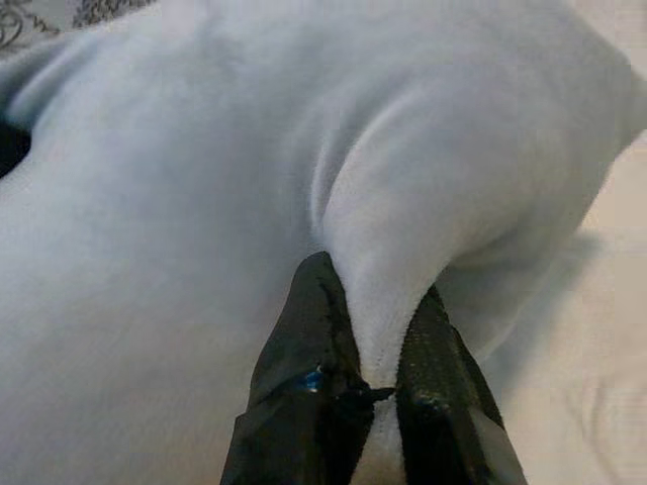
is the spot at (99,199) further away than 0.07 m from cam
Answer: yes
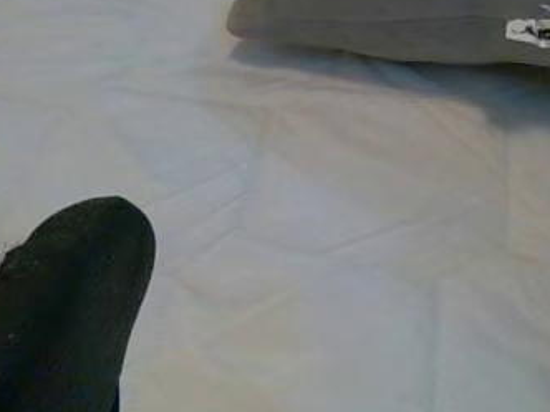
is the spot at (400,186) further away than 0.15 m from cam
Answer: yes
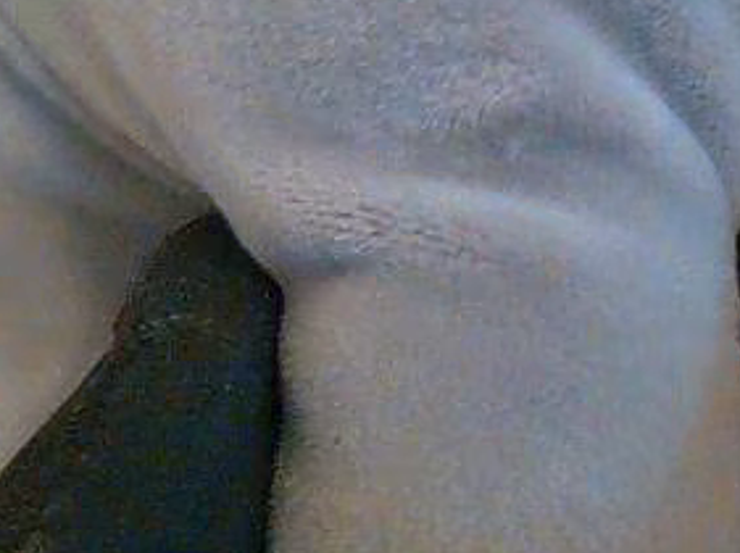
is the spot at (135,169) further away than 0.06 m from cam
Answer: yes
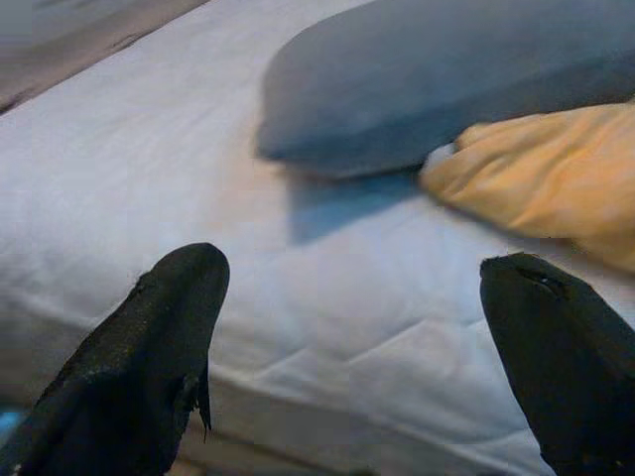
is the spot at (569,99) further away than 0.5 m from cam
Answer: no
